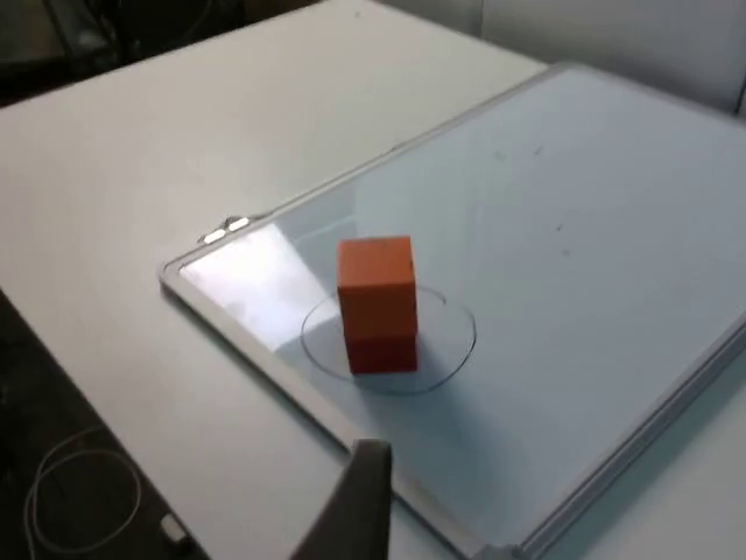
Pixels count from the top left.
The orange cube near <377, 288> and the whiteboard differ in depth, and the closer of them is the orange cube.
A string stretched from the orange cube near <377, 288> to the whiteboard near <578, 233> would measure 262 mm.
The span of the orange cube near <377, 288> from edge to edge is 49 mm.
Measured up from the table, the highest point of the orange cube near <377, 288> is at 103 mm.
